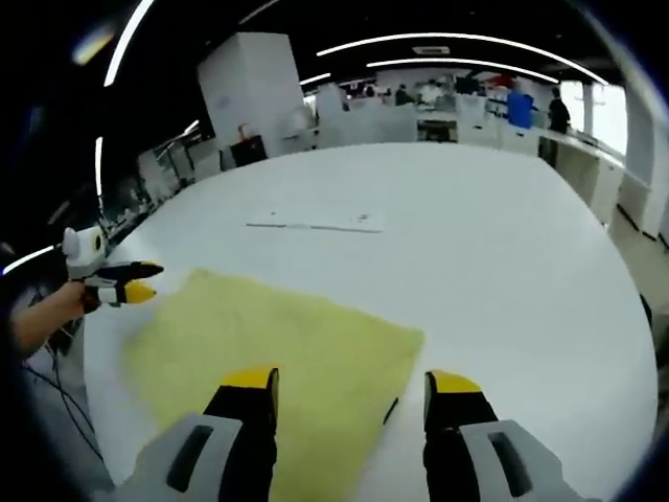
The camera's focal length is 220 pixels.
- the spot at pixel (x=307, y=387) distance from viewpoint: 6.1 inches
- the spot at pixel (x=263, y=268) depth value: 11.7 inches
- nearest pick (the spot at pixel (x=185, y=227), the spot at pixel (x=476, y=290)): the spot at pixel (x=476, y=290)
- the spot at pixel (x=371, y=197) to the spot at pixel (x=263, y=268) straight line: 9.1 inches
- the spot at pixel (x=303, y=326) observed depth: 8.0 inches
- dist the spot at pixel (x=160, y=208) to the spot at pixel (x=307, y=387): 71.0 inches
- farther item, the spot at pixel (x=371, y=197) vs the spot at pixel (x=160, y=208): the spot at pixel (x=160, y=208)
